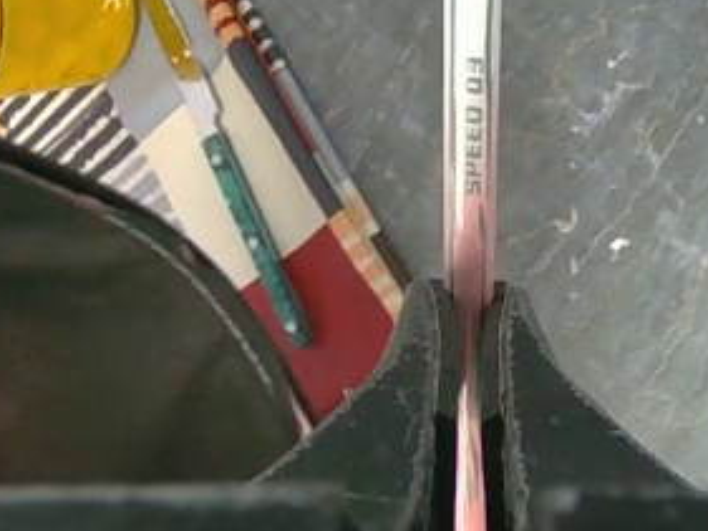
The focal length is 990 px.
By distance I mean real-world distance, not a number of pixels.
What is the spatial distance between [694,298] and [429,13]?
0.17 metres

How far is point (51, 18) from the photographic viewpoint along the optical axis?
1.563ft

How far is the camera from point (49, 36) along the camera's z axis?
0.48 m

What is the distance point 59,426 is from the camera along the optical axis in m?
0.30

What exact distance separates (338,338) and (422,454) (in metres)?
0.41

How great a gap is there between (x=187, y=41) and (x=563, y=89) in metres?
0.20

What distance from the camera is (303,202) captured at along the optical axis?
483mm

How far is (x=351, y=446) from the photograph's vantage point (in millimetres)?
89

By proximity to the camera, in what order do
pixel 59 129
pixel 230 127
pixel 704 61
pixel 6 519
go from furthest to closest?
1. pixel 59 129
2. pixel 230 127
3. pixel 704 61
4. pixel 6 519

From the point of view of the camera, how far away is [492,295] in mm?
136

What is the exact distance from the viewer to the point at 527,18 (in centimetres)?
40.0

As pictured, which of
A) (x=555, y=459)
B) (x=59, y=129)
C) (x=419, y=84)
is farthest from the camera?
(x=59, y=129)

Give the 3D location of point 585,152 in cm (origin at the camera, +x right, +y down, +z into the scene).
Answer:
(9.6, -4.7, 40.0)

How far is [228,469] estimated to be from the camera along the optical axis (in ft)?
1.05

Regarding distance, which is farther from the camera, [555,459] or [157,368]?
[157,368]

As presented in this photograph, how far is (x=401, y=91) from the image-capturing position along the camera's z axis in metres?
0.44

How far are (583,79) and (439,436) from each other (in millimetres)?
325

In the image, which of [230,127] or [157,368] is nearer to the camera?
[157,368]

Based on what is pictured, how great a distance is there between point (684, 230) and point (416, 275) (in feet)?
0.43

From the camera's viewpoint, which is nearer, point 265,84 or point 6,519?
point 6,519

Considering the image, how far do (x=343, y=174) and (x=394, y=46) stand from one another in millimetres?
66

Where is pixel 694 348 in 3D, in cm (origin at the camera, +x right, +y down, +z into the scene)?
(13.8, 3.4, 39.2)

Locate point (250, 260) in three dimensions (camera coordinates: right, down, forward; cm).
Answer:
(-5.1, -0.3, 51.6)
